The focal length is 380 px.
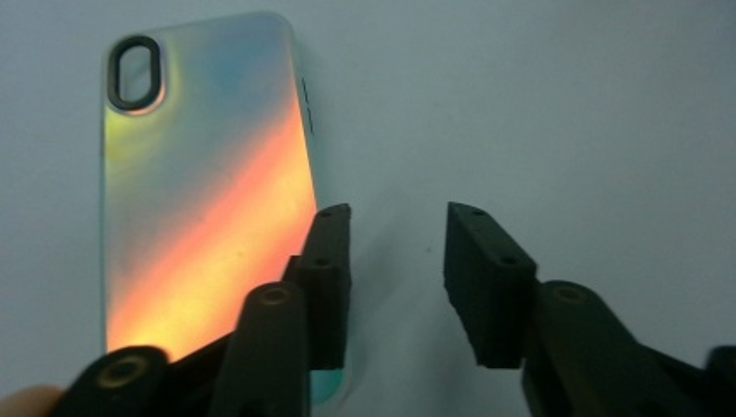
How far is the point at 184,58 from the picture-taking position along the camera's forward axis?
0.146m

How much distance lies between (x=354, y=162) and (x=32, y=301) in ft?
0.398

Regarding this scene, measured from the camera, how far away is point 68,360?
12.3cm

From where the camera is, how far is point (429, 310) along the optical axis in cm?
13.0

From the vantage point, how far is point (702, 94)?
6.05 inches

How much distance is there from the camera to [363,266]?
0.134m

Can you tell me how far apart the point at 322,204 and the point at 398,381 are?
0.066 meters

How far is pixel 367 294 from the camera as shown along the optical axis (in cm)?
13.1

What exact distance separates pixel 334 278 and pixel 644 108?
6.04 inches

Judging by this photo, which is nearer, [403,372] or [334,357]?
[334,357]

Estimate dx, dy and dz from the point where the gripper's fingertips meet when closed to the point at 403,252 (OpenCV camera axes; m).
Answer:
(0.003, 0.008, 0.022)

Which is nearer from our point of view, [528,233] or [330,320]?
[330,320]

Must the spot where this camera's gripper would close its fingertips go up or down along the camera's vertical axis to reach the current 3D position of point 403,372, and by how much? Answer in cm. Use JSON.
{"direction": "down", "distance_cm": 4.7}

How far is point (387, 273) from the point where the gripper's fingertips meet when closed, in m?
0.025

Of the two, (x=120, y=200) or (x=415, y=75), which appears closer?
(x=120, y=200)

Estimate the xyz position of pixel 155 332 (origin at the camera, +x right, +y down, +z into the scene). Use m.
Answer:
(-0.062, 0.036, 0.108)

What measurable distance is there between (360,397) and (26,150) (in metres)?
0.154

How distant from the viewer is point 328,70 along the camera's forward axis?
155 millimetres

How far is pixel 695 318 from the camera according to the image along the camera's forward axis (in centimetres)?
13.1

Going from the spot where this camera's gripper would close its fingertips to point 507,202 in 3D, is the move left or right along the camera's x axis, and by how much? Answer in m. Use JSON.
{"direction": "right", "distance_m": 0.043}

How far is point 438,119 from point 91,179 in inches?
5.30

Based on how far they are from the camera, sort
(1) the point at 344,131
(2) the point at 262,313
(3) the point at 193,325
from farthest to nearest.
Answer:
(1) the point at 344,131, (3) the point at 193,325, (2) the point at 262,313

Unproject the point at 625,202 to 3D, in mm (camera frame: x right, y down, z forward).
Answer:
(98, -2, 142)

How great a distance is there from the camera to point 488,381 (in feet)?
0.410

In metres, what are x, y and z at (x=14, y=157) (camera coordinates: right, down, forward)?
(-0.134, -0.019, 0.141)

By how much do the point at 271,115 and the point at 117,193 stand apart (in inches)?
2.40

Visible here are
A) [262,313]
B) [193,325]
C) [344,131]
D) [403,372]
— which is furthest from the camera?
[344,131]
